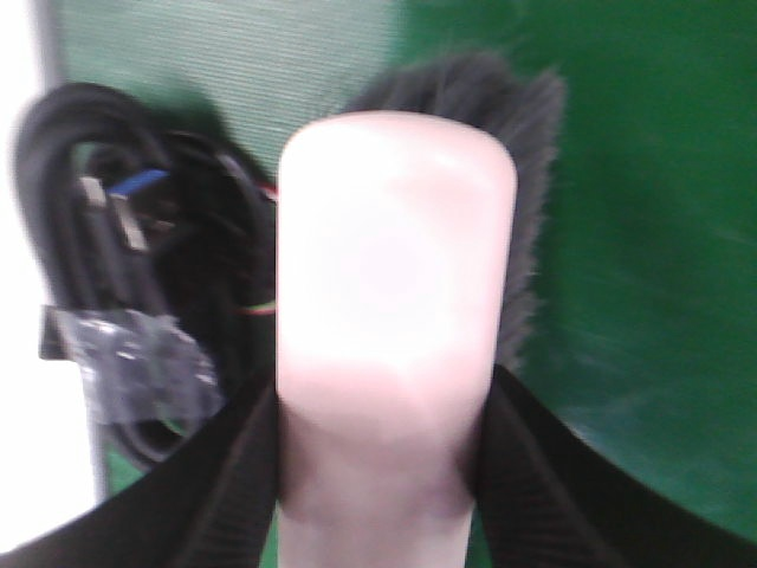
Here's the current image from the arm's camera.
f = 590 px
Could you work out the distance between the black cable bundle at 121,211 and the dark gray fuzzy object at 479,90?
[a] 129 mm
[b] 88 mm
b
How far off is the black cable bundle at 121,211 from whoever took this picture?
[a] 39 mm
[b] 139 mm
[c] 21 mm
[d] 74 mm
b
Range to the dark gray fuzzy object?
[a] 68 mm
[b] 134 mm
b
